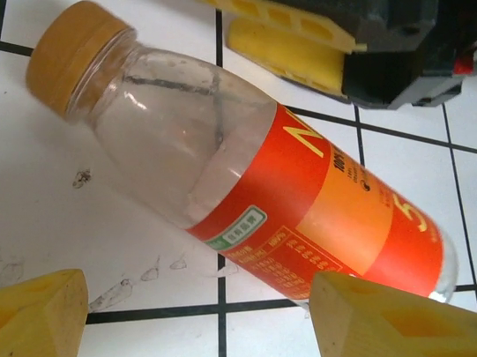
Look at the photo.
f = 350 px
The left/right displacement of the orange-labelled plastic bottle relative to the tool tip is 0.3 inches right.
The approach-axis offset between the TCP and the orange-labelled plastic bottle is 1.0 inches.
